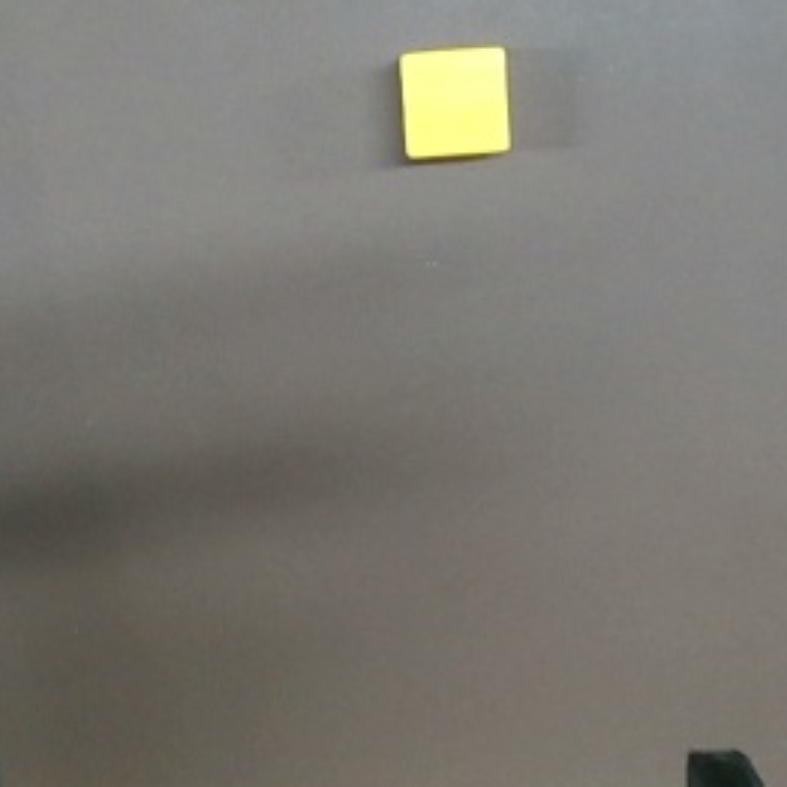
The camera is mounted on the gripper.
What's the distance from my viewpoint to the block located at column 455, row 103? 56.8 centimetres
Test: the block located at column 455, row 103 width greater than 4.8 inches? no
